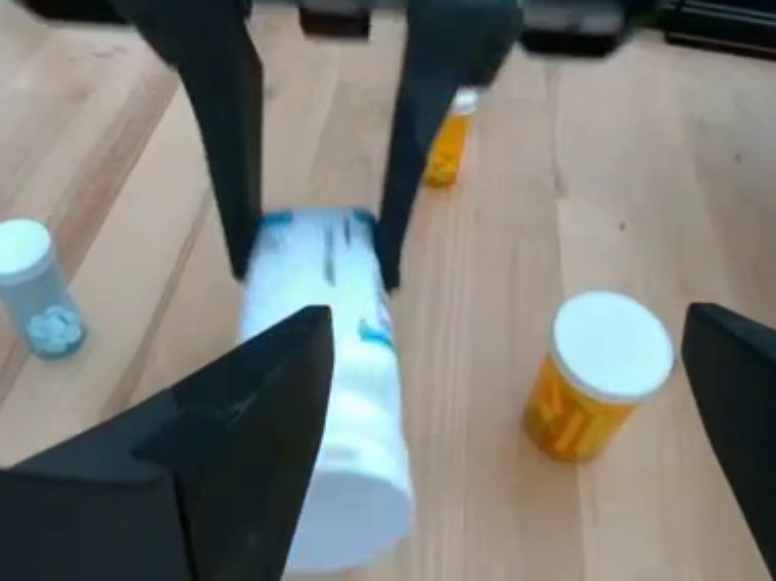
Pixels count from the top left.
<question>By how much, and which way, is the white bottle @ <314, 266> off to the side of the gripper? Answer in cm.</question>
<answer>The off-center distance of the white bottle @ <314, 266> from the gripper centerline is 4.3 cm left.</answer>
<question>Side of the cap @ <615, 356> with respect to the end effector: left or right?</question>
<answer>In this image, the cap @ <615, 356> sits on the gripper's right.</answer>
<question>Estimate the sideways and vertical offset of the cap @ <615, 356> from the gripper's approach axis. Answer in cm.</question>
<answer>The alignment correction needed for the cap @ <615, 356> in gripper coordinates is 5.1 cm right and 7.5 cm down.</answer>
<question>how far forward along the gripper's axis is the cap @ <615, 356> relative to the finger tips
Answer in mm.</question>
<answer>The approach-axis offset between the TCP and the cap @ <615, 356> is 109 mm.</answer>
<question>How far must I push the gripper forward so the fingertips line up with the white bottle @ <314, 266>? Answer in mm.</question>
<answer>The approach depth from the fingertips to the white bottle @ <314, 266> is about 53 mm.</answer>
